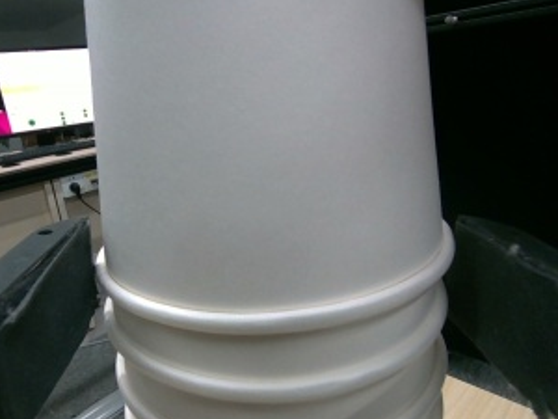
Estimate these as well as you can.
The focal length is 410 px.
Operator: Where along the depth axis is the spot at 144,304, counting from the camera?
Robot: It's 6.4 cm away.
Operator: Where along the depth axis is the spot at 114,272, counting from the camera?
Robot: It's 7.0 cm away.
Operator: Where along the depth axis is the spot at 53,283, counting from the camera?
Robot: It's 7.3 cm away.
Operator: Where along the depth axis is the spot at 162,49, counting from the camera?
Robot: It's 5.4 cm away.
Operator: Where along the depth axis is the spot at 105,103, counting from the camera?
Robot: It's 6.3 cm away.
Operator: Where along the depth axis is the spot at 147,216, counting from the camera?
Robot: It's 6.1 cm away.
